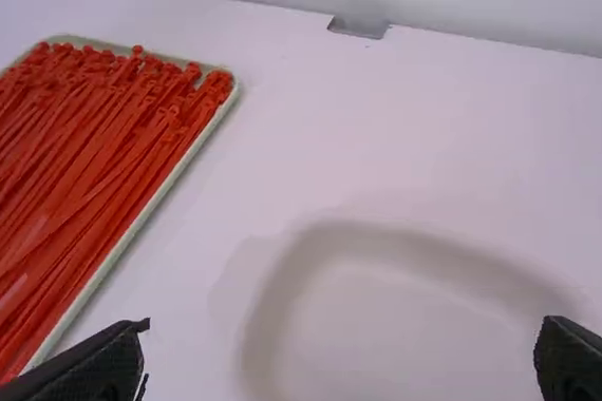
In a selfie-style mirrored version of this photo, is the pale tray @ (155, 201) on the left side?
A. no
B. yes

A. no

Pushing it away from the image centre, which direction does the shallow white dish @ (401, 333) go: right or left?
A. left
B. right

B. right

If this photo were placed immediately to the right of another photo, would the shallow white dish @ (401, 333) be closer to the join than to this photo's outer edge?
A. no
B. yes

A. no

If we cropped this photo down to only its right half, would the part of the pale tray @ (155, 201) still be in it?
A. yes
B. no

B. no

